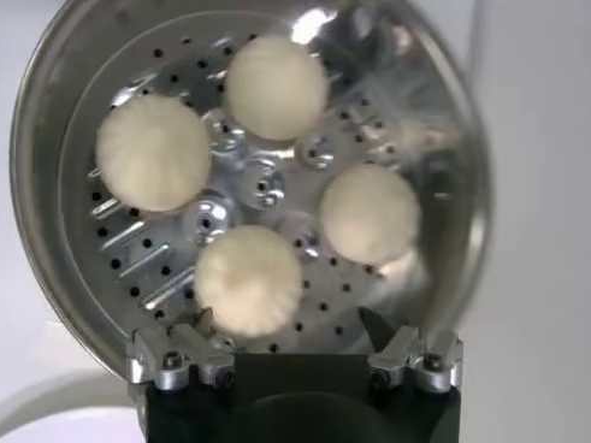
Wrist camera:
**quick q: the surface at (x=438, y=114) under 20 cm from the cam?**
nope

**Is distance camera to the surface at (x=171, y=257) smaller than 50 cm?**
yep

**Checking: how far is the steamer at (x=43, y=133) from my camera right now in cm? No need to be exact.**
approx. 21 cm

